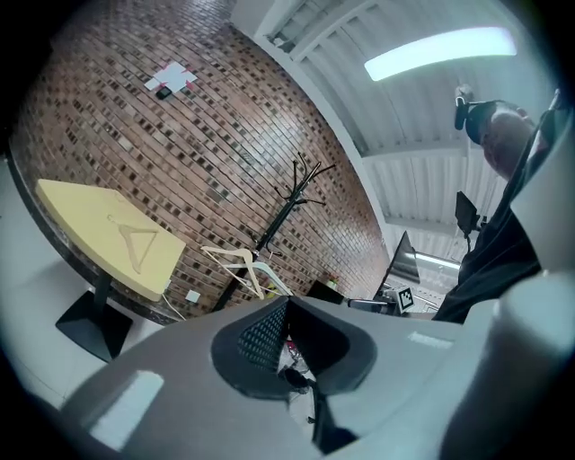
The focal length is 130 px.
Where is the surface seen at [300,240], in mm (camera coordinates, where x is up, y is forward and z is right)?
(-95, 1309, 142)

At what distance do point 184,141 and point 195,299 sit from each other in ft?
3.761

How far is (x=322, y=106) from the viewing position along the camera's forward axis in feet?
3.848

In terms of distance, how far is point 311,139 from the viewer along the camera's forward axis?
1.175 metres

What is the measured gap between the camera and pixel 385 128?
1231 mm

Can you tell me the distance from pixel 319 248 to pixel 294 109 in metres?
1.441

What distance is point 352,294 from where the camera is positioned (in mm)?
2165

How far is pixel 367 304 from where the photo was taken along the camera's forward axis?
30.2 cm

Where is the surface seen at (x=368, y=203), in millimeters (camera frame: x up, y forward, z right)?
(426, 1922, 1302)

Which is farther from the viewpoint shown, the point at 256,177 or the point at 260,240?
the point at 256,177

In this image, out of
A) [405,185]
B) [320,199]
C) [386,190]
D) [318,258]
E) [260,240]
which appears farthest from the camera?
[386,190]

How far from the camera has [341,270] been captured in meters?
1.806

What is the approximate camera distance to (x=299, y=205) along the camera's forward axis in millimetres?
1234

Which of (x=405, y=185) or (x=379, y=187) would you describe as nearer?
(x=405, y=185)

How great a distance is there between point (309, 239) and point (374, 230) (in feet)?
5.079

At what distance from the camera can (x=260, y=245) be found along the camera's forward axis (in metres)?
0.785

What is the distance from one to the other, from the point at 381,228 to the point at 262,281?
96.46 inches

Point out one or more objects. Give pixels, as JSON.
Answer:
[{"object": "hanger", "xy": [136, 244]}]
